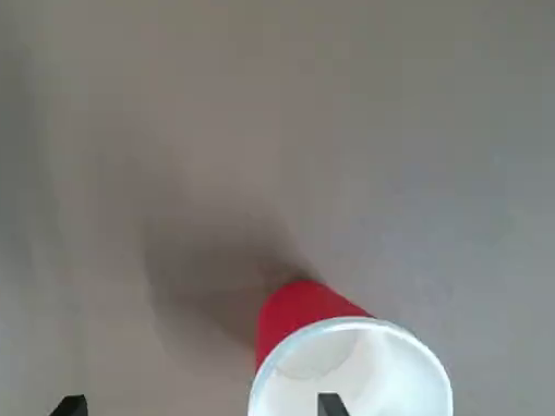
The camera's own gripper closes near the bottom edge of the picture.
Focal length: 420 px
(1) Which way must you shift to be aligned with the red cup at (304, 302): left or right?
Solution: I'm going with right.
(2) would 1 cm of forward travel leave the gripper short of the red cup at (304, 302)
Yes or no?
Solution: yes
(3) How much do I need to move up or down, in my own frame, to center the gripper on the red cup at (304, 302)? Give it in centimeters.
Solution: Target offset 3.0 cm up.
